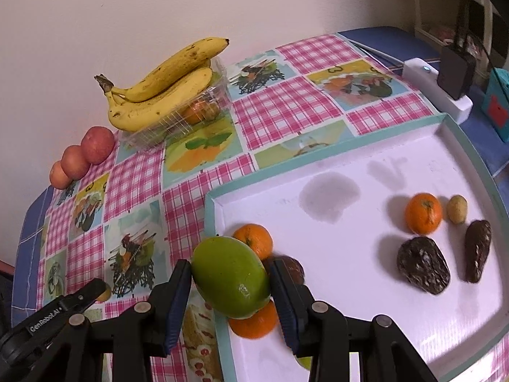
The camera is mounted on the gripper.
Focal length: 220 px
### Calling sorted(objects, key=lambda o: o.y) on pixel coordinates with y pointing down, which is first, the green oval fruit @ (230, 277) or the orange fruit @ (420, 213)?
the orange fruit

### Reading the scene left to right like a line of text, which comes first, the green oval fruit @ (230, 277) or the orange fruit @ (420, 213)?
the green oval fruit

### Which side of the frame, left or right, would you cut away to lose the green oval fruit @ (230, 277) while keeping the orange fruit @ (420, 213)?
left

